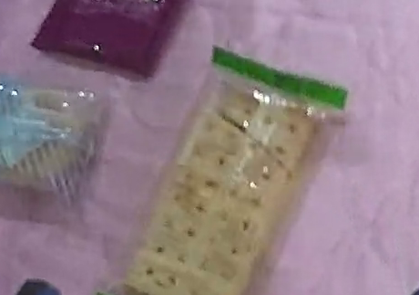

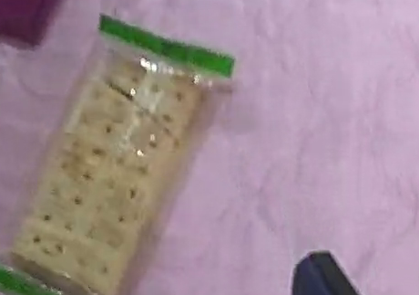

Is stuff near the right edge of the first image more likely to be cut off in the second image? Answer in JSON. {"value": "no"}
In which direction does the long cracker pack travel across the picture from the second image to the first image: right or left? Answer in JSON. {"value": "right"}
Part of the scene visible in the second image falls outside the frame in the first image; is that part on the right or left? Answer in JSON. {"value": "right"}
